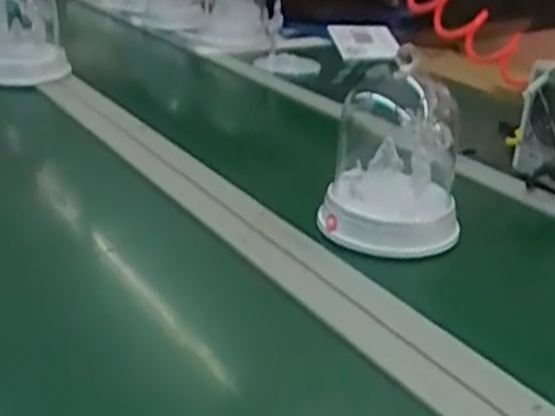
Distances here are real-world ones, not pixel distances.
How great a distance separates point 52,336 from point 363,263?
0.976 meters

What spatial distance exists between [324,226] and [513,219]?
0.684 feet

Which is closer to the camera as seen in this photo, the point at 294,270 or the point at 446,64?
the point at 294,270

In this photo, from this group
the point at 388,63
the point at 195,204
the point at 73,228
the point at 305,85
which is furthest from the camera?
the point at 305,85

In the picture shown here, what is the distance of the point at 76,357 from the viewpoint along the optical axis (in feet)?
5.032

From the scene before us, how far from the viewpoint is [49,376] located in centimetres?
161.8

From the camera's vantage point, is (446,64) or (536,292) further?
(446,64)

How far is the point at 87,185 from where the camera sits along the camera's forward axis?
1176 mm

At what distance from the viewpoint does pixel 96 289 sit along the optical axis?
1.368m

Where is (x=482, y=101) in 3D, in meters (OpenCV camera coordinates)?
(0.300, -0.156, 1.180)

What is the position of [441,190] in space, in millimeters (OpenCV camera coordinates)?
(169, -18, 833)

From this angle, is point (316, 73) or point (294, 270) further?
point (316, 73)

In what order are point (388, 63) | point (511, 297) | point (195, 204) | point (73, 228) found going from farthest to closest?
point (73, 228) > point (195, 204) > point (511, 297) > point (388, 63)

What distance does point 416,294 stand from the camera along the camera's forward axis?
2.887ft

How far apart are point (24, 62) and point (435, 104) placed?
739 mm

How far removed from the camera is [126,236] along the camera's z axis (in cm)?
132.9

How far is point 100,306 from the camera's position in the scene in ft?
4.619

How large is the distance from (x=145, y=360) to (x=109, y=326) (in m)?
0.094

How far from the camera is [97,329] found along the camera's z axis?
57.98 inches

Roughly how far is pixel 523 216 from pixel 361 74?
0.238 m

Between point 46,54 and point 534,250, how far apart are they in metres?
0.784

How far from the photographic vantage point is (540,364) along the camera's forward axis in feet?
3.018

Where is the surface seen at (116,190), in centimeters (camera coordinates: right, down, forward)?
(-24.1, -2.6, 116.7)
